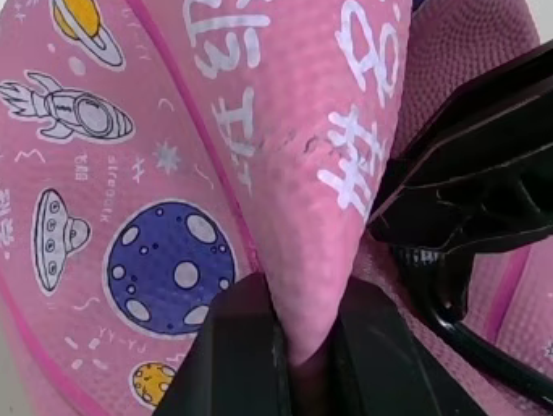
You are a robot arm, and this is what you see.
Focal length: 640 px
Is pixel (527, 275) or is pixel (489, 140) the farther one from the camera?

Between pixel (489, 140) and pixel (527, 275), the one that lies farther from the camera is pixel (527, 275).

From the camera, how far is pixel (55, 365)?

The camera sees pixel (55, 365) at a depth of 5.1 in.

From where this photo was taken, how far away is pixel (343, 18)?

Pixel (343, 18) lies at roughly 3.1 in from the camera.

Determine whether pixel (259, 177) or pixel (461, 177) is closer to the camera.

Weighing pixel (259, 177) against pixel (461, 177) for camera distance, the nearer is pixel (259, 177).

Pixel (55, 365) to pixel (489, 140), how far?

The distance from pixel (55, 365) to pixel (489, 140) is 3.8 in.

